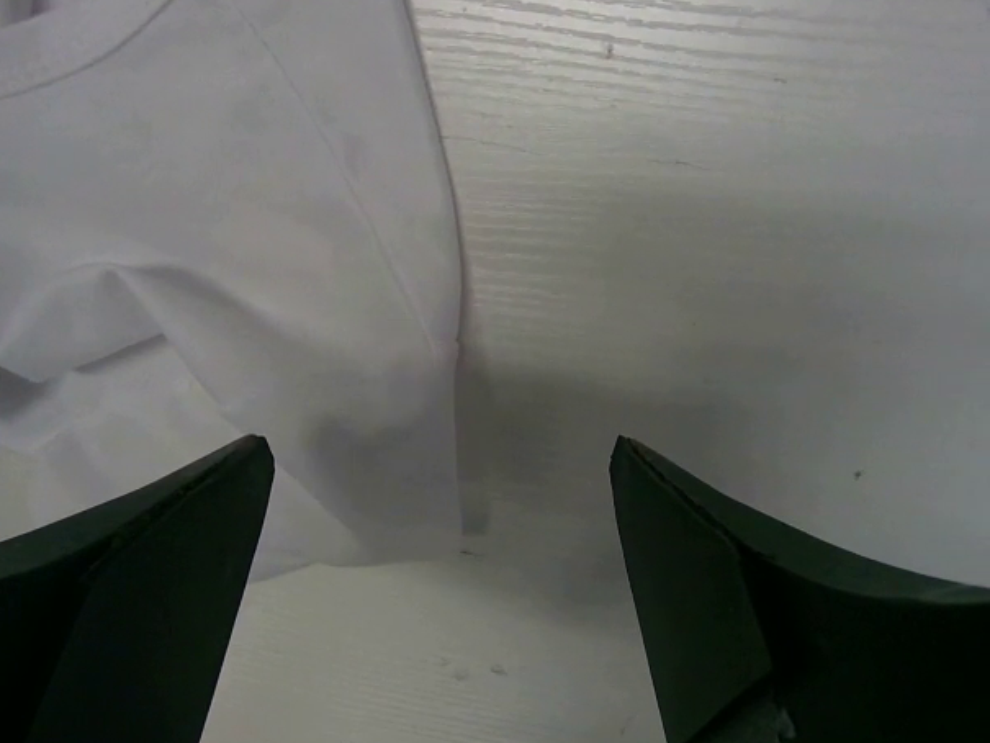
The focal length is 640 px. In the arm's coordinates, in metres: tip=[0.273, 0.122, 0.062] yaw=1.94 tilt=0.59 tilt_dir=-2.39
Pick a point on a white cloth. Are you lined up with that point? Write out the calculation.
White cloth: pixel (202, 244)
Where the gripper would land: (486, 382)
Offset right in the picture: about -0.090 m
Offset up in the picture: about 0.038 m
Picture right, in the arm's axes = (cos(yaw), sin(yaw)) = (cos(1.94), sin(1.94)) = (-0.361, 0.933)
Picture up, in the arm's axes = (-sin(yaw), cos(yaw)) = (-0.933, -0.361)
Move = offset right * picture right + offset up * picture up = -0.090 * (-0.361, 0.933) + 0.038 * (-0.933, -0.361) = (-0.003, -0.098) m
Target = tip + move = (0.273, 0.122) + (-0.003, -0.098) = (0.270, 0.024) m
Length of the move = sqrt((-0.003)^2 + (-0.098)^2) = 0.098 m
Lined up (within 0.02 m)? 0.098 >= 0.02, so no
